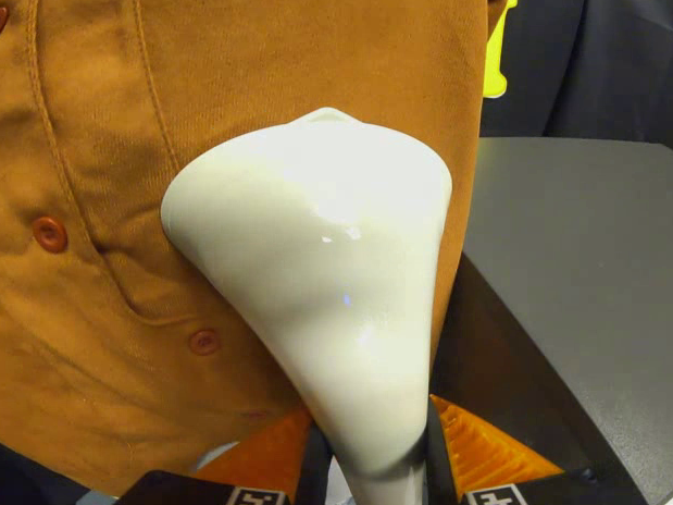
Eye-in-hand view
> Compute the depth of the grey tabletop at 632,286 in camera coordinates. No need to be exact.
171 mm
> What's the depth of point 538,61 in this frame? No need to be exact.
628 mm
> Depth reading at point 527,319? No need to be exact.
155 mm
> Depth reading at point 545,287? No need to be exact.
171 mm
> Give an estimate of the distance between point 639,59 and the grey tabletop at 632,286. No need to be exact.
863 mm
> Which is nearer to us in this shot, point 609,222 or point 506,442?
point 506,442
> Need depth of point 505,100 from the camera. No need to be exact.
690 mm
